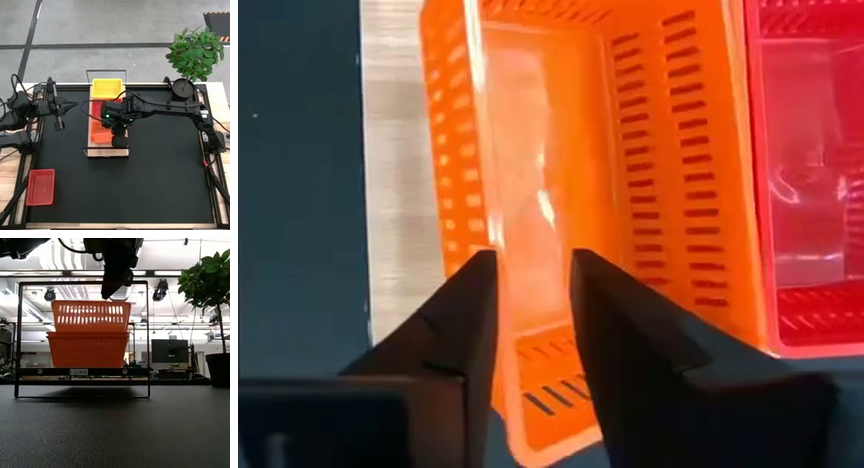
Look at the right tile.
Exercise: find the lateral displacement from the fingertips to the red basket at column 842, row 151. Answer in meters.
right: 0.177 m

